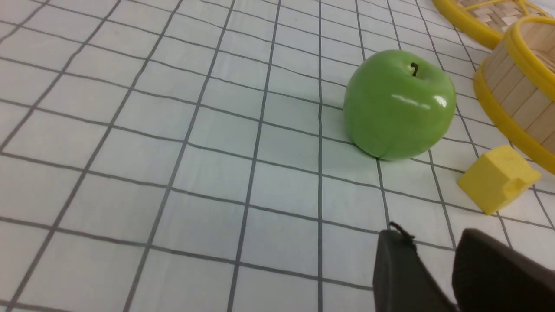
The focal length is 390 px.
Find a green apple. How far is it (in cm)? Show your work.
Pixel: (399, 104)
Endpoints: (347, 84), (447, 129)
Size in the image = √((447 - 347)² + (129 - 84)²) = 110 px
Actual size ≈ 7.7 cm
Depth = focal length · actual size / size in the image = 390 · 7.7 / 110 = 27.3 cm
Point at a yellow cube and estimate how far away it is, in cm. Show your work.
Pixel: (500, 176)
Endpoints: (474, 201), (521, 156)
Size in the image = √((521 - 474)² + (201 - 156)²) = 65 px
Actual size ≈ 4.8 cm
Depth = focal length · actual size / size in the image = 390 · 4.8 / 65 = 28.8 cm
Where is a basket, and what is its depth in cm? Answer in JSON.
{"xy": [515, 74], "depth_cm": 37.3}
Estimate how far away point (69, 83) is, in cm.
27.4
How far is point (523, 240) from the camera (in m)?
0.293
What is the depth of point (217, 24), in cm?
37.6
